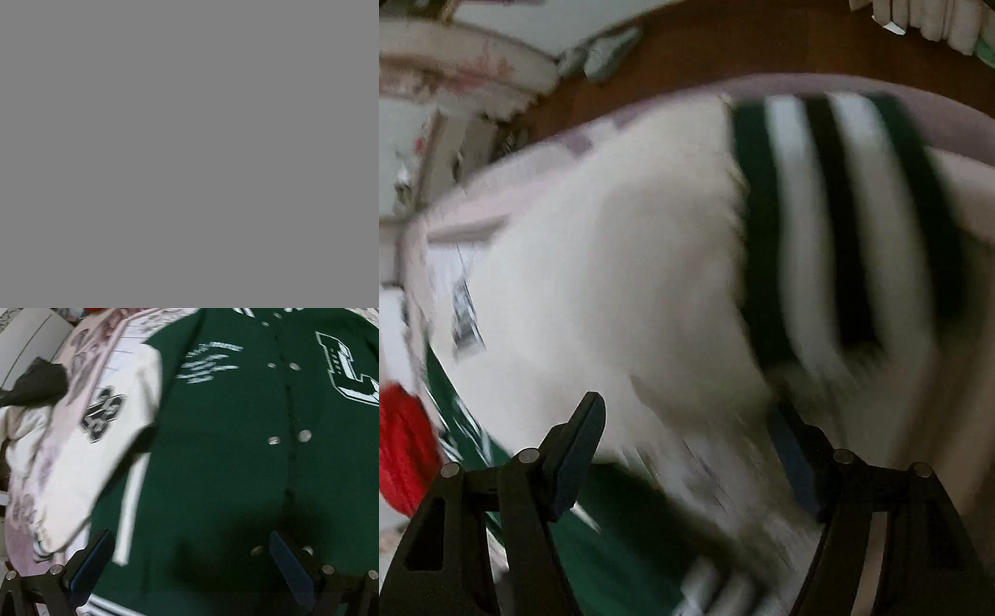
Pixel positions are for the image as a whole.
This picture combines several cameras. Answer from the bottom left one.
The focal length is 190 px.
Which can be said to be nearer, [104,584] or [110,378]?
[104,584]

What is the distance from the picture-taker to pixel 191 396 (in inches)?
9.90

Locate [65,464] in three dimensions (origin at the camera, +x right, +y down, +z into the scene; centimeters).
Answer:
(-26.9, 0.2, 34.5)

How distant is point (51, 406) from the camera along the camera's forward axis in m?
0.477

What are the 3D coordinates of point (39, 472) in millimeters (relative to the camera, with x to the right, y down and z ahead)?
(-423, 20, 406)

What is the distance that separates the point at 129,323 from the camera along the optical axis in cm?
45.0

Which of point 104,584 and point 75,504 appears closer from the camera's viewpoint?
point 104,584

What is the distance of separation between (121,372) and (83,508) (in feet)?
0.938

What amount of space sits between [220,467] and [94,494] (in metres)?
0.214

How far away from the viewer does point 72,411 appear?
1.313 ft

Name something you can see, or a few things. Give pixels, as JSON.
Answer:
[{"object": "green jacket", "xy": [251, 451]}]

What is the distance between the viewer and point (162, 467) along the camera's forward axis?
231 mm

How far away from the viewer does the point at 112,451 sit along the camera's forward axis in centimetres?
28.1

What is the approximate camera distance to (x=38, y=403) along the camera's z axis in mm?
448

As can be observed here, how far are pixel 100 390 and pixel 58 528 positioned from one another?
313mm

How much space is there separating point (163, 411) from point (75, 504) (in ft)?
0.763

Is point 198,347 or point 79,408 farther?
point 79,408

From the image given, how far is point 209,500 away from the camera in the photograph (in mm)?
195
